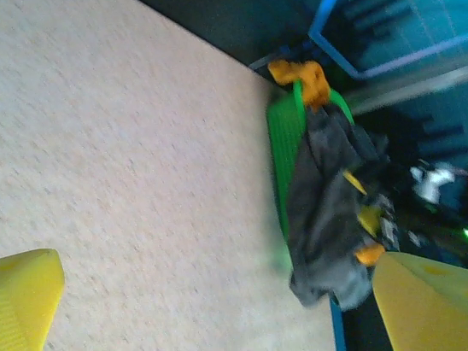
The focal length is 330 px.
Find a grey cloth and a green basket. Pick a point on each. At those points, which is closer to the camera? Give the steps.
Grey cloth: pixel (327, 235), depth ≈ 51.9 cm
Green basket: pixel (287, 112), depth ≈ 63.6 cm
Compare the depths: 51.9 < 63.6
Closer: grey cloth
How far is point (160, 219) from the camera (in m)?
0.430
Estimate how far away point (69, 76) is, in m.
0.385
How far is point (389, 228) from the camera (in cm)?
48.5
